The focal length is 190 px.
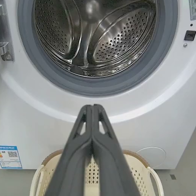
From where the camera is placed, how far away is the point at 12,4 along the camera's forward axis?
365 millimetres

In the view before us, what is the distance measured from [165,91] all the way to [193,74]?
79mm

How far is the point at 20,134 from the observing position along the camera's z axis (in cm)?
51.8

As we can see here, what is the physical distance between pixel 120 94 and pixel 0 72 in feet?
0.963

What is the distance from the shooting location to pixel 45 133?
520mm

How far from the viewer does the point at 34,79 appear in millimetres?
451

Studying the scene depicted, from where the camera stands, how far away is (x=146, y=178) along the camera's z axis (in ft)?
1.621

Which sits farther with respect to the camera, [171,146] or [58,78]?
[171,146]

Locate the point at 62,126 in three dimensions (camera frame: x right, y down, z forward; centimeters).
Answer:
(-9.9, 8.0, 50.9)

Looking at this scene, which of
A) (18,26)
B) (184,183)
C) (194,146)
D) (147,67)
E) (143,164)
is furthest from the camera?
(194,146)

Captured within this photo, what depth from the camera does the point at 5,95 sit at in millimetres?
448

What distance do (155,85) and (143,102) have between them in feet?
0.184

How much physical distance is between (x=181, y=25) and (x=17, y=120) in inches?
18.03

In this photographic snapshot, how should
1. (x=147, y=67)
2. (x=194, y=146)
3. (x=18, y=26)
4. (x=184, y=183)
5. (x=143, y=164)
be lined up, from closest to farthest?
(x=18, y=26), (x=147, y=67), (x=143, y=164), (x=184, y=183), (x=194, y=146)

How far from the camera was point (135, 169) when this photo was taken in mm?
535

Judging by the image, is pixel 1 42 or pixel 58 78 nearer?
pixel 1 42

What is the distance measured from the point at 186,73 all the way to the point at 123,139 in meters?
0.248

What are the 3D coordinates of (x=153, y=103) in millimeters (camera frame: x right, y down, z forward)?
(146, 15, 492)

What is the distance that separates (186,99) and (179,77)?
61mm

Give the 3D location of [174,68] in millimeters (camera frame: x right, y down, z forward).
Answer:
(185, -71, 452)

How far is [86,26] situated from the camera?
734 mm

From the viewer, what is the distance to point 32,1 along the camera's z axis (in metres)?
0.361

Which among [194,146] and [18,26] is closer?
[18,26]
